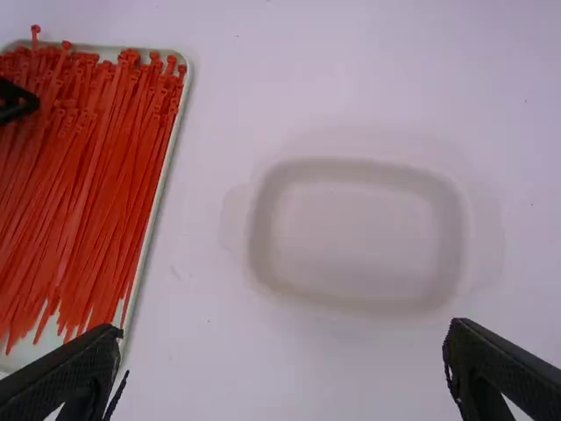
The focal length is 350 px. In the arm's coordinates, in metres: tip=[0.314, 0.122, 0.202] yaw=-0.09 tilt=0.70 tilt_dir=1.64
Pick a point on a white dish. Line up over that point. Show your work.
White dish: at (355, 231)
Where the gripper would land: (318, 310)
Gap right in the image ~ 0.038 m
Gap up in the image ~ 0.073 m
Image right, in the arm's axes = (cos(yaw), sin(yaw)) = (cos(-0.09), sin(-0.09)) = (0.996, -0.090)
Image up, in the arm's axes = (-sin(yaw), cos(yaw)) = (0.090, 0.996)
Move = gap right * image right + gap up * image up = 0.038 * (0.996, -0.090) + 0.073 * (0.090, 0.996) = (0.044, 0.069) m
Target = tip + move = (0.314, 0.122) + (0.044, 0.069) = (0.358, 0.191) m
Distance to move = sqrt(0.044**2 + 0.069**2) = 0.082 m
Lined up to begin with (within 0.02 m)? 0.082 >= 0.02, so no
